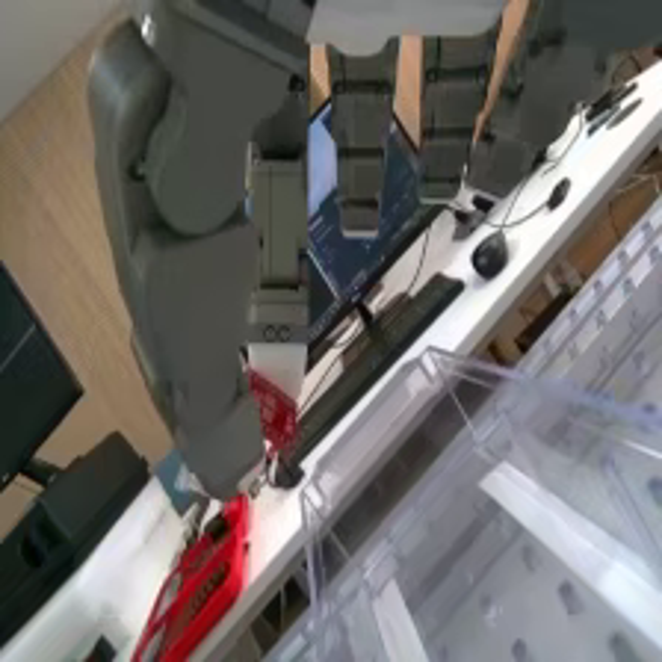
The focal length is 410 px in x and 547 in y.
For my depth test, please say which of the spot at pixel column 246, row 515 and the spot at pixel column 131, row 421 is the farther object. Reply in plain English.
When the spot at pixel column 246, row 515 and the spot at pixel column 131, row 421 are compared by camera distance, the farther is the spot at pixel column 131, row 421.
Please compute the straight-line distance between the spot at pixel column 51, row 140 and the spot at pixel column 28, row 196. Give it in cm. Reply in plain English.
The distance separating the spot at pixel column 51, row 140 and the spot at pixel column 28, row 196 is roughly 29 centimetres.
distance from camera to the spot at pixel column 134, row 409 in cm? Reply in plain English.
Looking through the camera, the spot at pixel column 134, row 409 is about 254 centimetres away.
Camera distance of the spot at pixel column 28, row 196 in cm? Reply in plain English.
The spot at pixel column 28, row 196 sits 240 centimetres from the camera.
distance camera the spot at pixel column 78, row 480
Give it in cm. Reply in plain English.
The spot at pixel column 78, row 480 appears at a camera distance of 92 centimetres.
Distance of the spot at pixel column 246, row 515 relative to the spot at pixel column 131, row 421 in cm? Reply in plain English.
Measured in 3D, the distance from the spot at pixel column 131, row 421 to the spot at pixel column 246, row 515 is 215 centimetres.
